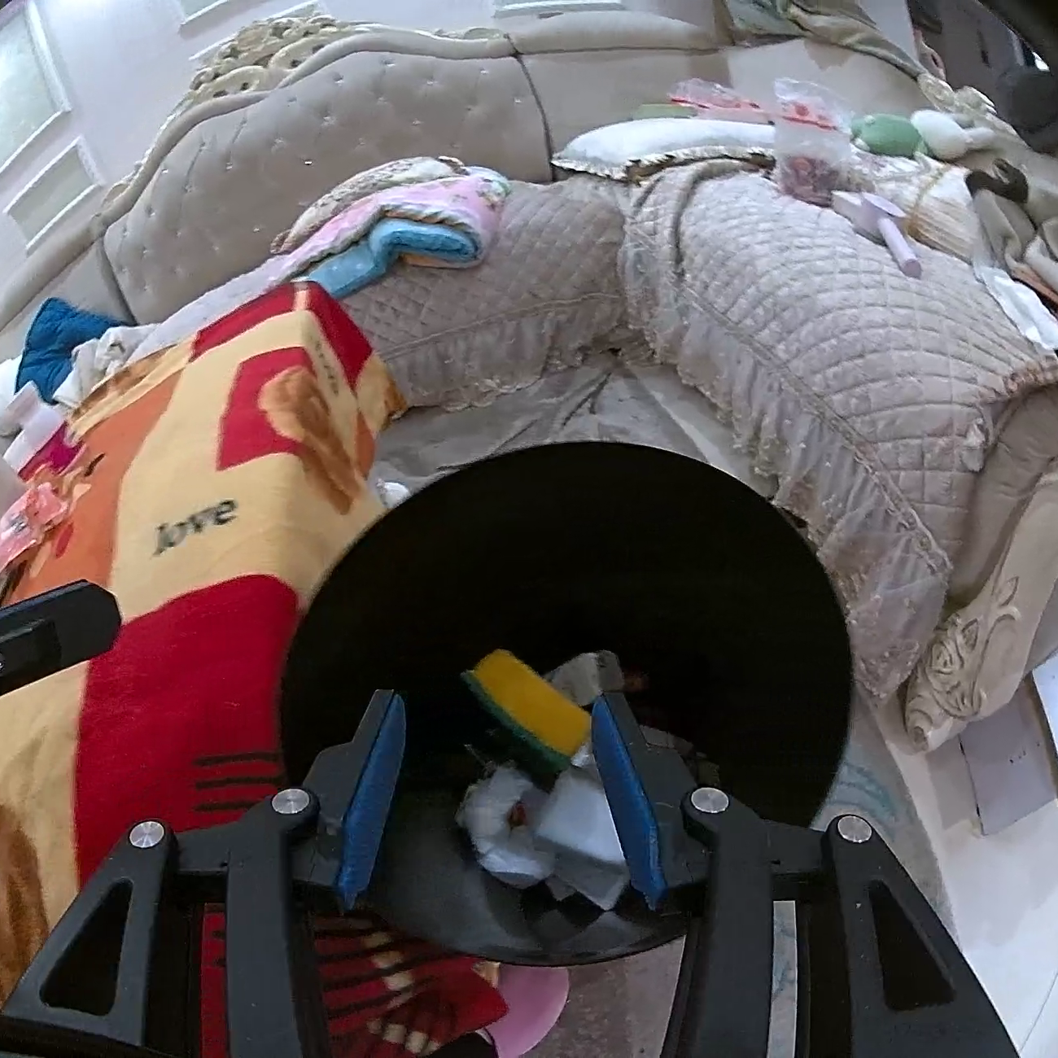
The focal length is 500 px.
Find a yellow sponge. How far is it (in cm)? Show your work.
Pixel: (527, 697)
Opposite edges: (478, 662), (580, 747)
Size in the image = √((580 − 478)² + (747 − 662)²) = 133 px
Real size ≈ 6.5 cm
Depth = focal length × real size / size in the image = 500 × 6.5 / 133 = 24.4 cm
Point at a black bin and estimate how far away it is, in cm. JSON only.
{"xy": [731, 522], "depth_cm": 18.5}
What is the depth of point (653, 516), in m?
0.21
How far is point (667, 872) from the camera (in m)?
0.06
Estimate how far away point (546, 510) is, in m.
0.23
